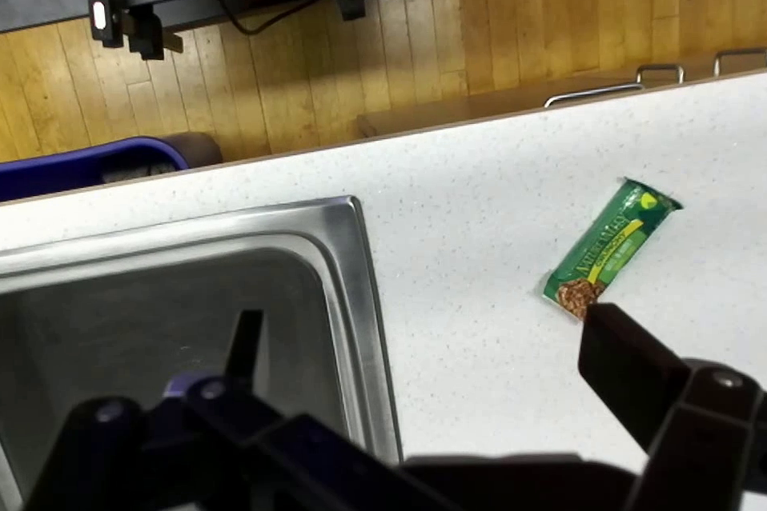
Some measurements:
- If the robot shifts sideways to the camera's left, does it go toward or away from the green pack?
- Away from
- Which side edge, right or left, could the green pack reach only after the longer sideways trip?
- Left
